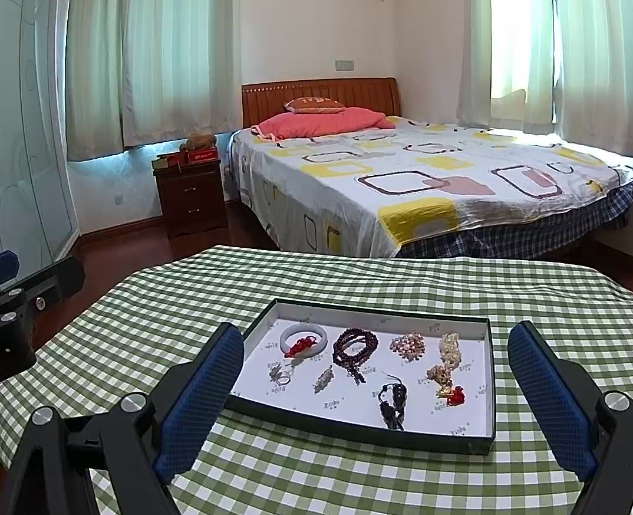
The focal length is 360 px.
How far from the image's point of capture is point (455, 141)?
1762mm

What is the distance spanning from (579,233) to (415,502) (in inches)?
50.58

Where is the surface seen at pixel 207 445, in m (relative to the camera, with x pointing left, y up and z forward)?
(0.132, -0.214, 0.366)

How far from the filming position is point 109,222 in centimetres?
248.1

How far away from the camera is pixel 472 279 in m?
0.67

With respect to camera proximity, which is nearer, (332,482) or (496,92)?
(332,482)

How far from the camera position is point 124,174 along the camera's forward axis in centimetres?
239.9

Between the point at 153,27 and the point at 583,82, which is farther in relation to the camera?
the point at 153,27

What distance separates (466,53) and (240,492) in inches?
98.54

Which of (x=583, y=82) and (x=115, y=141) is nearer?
(x=583, y=82)

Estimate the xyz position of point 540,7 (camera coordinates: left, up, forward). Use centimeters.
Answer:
(-114.6, 133.8, 132.4)

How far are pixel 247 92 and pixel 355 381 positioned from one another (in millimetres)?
2527

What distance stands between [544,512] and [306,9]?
3160 mm

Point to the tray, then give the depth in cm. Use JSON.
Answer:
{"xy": [480, 445], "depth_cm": 30.2}

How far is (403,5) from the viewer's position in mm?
2496

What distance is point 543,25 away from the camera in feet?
4.46

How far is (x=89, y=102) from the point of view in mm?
2032

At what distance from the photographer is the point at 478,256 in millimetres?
919
